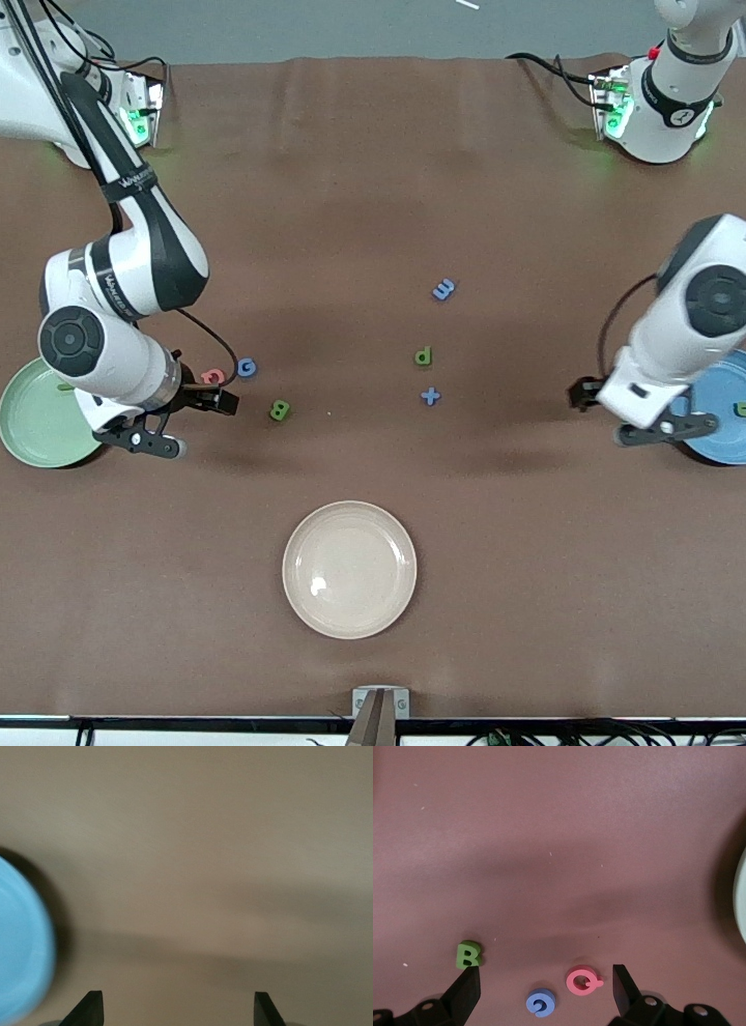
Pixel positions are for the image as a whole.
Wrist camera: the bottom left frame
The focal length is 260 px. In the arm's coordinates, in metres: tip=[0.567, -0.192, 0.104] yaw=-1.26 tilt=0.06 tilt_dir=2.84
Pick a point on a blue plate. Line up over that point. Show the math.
Blue plate: at (9, 946)
Spot straight below the gripper: (188, 952)
Gap right in the picture ~ -0.192 m
Gap up in the picture ~ 0.010 m
Picture right, in the arm's axes = (cos(yaw), sin(yaw)) = (cos(-1.26), sin(-1.26)) = (0.306, -0.952)
Picture up, in the arm's axes = (-sin(yaw), cos(yaw)) = (0.952, 0.306)
Move = gap right * picture right + gap up * picture up = -0.192 * (0.306, -0.952) + 0.010 * (0.952, 0.306) = (-0.049, 0.186) m
New position = tip + move = (0.567, -0.192) + (-0.049, 0.186) = (0.518, -0.006) m
Distance to move = sqrt((-0.049)**2 + 0.186**2) = 0.192 m
Lined up before the move (within 0.02 m)? 0.192 >= 0.02, so no
